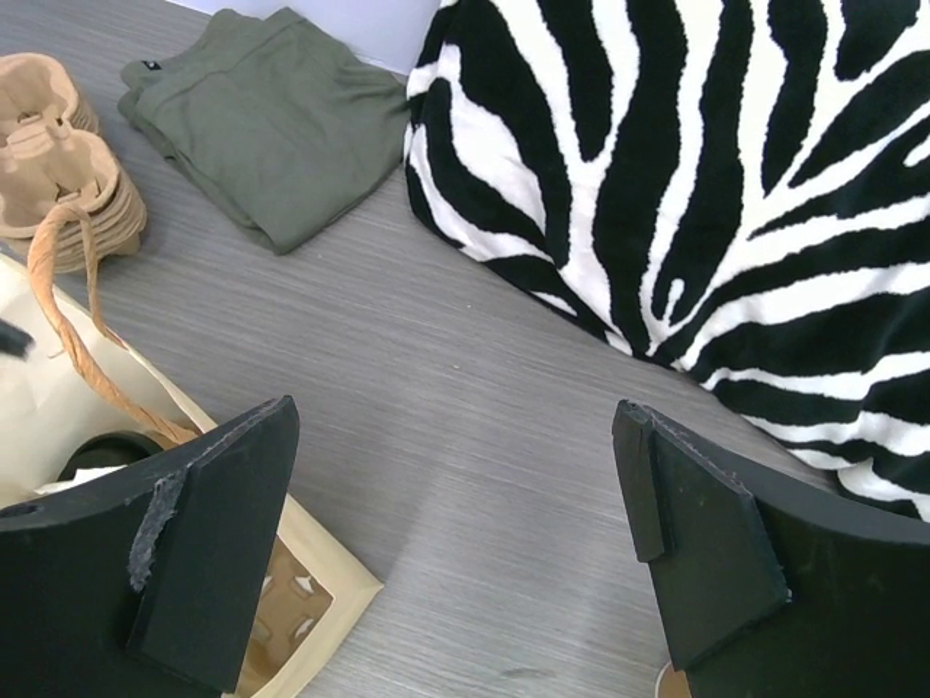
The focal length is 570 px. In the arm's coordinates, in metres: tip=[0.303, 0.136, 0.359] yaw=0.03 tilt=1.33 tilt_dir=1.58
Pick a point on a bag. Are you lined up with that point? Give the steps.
Bag: at (50, 407)
Going straight down, the gripper lands at: (429, 557)
Offset right in the image: about -0.222 m
Offset up in the image: about 0.061 m
Image right, in the arm's axes = (cos(yaw), sin(yaw)) = (cos(0.03), sin(0.03)) = (1.000, 0.030)
Image up, in the arm's axes = (-sin(yaw), cos(yaw)) = (-0.030, 1.000)
Move = offset right * image right + offset up * image up = -0.222 * (1.000, 0.030) + 0.061 * (-0.030, 1.000) = (-0.224, 0.054) m
New position = tip + move = (0.303, 0.136) + (-0.224, 0.054) = (0.079, 0.190) m
Distance to move = sqrt((-0.224)^2 + 0.054^2) = 0.230 m
Lined up (within 0.02 m)? 0.230 >= 0.02, so no
